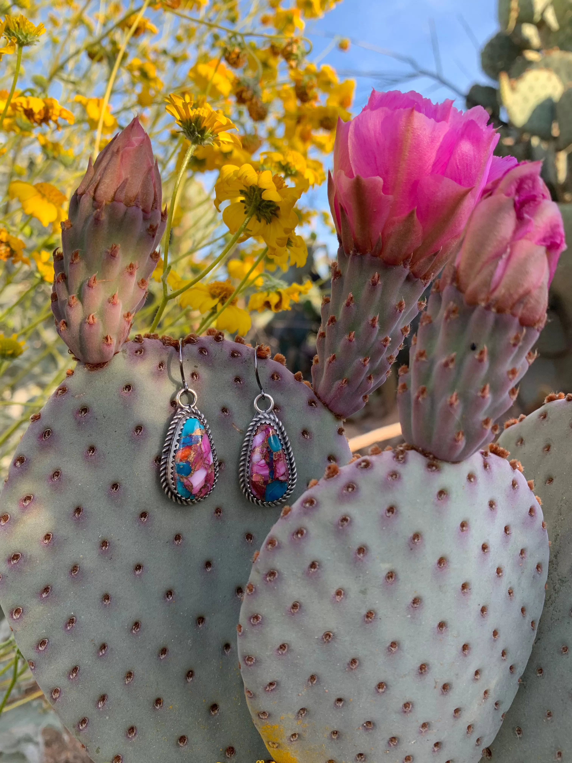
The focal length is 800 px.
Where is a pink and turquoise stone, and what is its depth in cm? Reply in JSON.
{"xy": [268, 465], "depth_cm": 21.4}
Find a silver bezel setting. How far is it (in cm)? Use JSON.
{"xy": [172, 451], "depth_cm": 20.6}
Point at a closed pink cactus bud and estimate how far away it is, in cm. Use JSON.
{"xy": [109, 247], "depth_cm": 19.3}
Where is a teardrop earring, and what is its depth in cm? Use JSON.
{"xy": [187, 451], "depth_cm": 20.5}
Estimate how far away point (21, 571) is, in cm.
19.9
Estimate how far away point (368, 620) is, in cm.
18.5
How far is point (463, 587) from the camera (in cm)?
18.8
